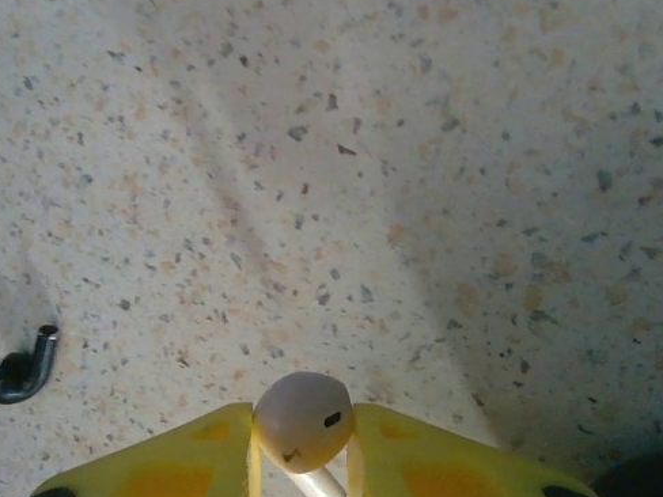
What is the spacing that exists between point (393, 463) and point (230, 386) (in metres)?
0.066

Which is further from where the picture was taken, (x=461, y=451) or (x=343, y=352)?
(x=343, y=352)

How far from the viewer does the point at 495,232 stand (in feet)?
0.307

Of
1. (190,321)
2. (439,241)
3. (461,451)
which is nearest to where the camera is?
(461,451)

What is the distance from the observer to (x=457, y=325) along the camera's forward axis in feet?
0.325

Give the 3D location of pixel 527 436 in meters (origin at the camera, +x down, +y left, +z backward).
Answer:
(0.033, -0.034, -0.095)

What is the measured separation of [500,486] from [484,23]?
0.234ft

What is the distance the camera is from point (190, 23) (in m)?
0.120

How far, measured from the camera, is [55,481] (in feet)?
0.212

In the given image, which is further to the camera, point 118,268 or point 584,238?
point 118,268

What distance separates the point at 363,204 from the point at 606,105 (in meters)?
0.044

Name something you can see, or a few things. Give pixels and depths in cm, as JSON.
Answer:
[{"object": "pale earbud", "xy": [302, 417], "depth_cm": 8.2}, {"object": "dark earbud", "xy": [21, 372], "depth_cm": 16.1}]

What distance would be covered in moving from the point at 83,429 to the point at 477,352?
12.4 cm

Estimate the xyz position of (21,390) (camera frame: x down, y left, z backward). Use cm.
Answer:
(4.4, 9.6, -15.9)

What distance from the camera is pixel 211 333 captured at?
12.8 cm

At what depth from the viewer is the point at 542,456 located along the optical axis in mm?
94

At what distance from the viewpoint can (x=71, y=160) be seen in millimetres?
147

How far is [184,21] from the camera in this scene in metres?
0.121
